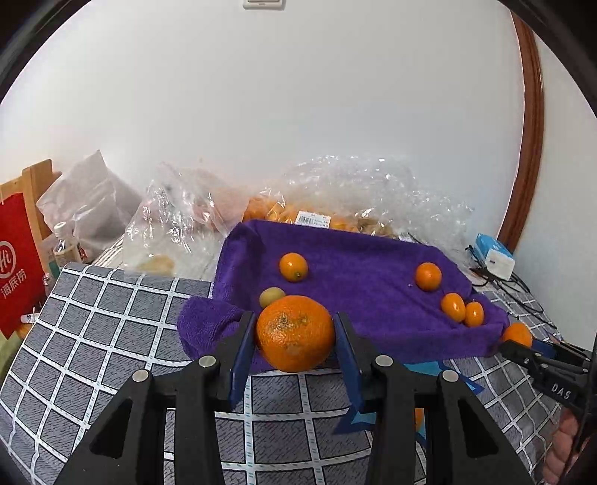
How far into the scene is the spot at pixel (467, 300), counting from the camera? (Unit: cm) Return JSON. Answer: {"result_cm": 25.7}
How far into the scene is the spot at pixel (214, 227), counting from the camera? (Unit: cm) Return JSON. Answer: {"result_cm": 30.6}
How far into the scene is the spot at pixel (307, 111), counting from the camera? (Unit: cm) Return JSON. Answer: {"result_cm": 38.5}
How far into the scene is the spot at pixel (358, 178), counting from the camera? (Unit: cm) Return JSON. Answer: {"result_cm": 42.0}
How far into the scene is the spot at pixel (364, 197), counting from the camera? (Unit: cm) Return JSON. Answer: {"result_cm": 42.6}
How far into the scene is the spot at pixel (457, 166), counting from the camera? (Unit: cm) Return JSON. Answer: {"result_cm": 42.9}
